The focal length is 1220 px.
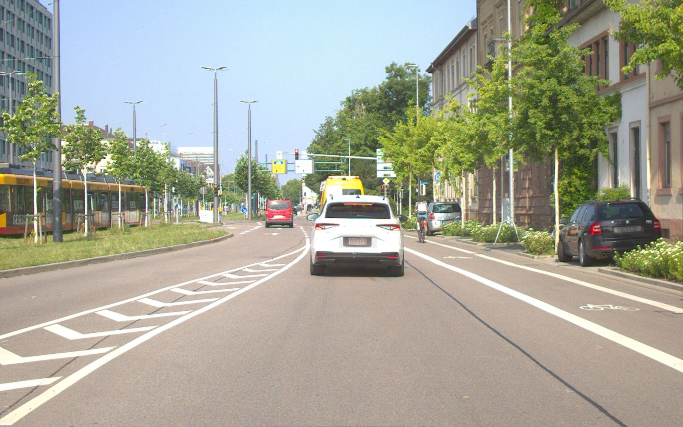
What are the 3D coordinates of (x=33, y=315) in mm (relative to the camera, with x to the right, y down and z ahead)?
(-4169, 1436, 16636)

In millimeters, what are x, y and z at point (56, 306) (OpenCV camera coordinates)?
(-4186, 1439, 18065)

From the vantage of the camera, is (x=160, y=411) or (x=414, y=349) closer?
(x=160, y=411)

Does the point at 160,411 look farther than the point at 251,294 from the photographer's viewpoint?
No

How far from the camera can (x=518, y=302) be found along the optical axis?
19.9 meters

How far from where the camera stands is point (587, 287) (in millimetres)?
24060

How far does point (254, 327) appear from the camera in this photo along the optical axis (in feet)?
50.5

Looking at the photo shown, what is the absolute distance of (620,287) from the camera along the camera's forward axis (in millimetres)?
23770

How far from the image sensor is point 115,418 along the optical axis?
8728mm

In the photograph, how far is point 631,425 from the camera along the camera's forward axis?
8.66m

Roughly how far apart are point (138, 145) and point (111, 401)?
5417cm

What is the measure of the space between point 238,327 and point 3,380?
5.21 metres

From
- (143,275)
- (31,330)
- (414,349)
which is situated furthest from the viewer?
(143,275)

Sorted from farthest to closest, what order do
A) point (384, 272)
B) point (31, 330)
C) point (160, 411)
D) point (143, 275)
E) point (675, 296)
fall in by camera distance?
point (143, 275) > point (384, 272) > point (675, 296) > point (31, 330) > point (160, 411)

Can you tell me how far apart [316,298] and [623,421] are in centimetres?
1202

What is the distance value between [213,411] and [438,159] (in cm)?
5611

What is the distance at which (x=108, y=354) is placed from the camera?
488 inches

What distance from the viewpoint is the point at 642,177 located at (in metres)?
40.0

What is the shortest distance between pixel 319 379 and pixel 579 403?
7.71ft

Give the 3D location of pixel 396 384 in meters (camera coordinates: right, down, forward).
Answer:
(0.49, 1.50, 10.48)

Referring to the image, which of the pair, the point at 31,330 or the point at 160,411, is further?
the point at 31,330

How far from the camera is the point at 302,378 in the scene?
35.4ft

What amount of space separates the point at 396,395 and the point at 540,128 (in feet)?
79.7
